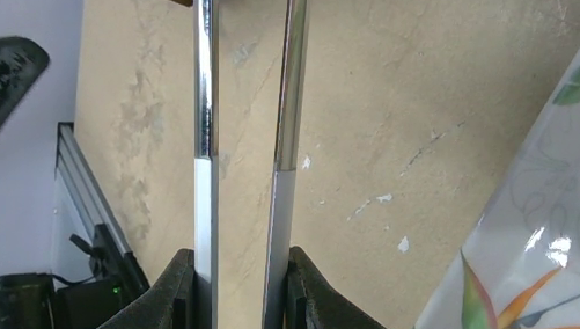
What is the distance between the camera and the spot at pixel [328, 194] (millimeters)? A rough figure will do. 251 mm, roughly.
Looking at this photo, what's the depth of the spot at pixel [491, 52] (millimeters)? A rough figure will do. Estimated at 181 mm.
Which sits further from the lens, the spot at pixel [418, 79] or the spot at pixel [204, 15]? The spot at pixel [418, 79] is the more distant one.
What distance is the spot at pixel [237, 70] from the camera at (millimeters)? A rough figure will do. Looks like 308 mm.
Is the spot at pixel [489, 16] or is the spot at pixel [313, 309] the farther one from the camera? The spot at pixel [489, 16] lies farther out.
